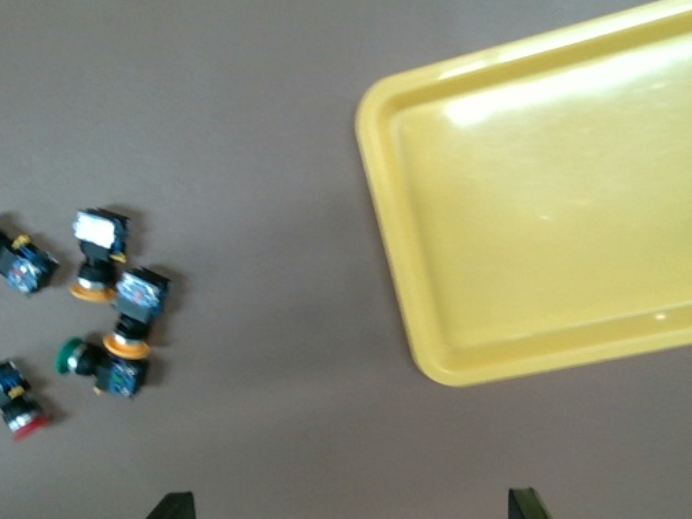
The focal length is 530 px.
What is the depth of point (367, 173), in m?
0.452
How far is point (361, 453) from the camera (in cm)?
53.4
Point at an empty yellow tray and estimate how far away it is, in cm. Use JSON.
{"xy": [604, 208], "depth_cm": 44.1}
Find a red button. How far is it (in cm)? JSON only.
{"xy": [14, 402], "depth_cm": 53.6}
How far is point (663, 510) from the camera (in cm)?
51.5
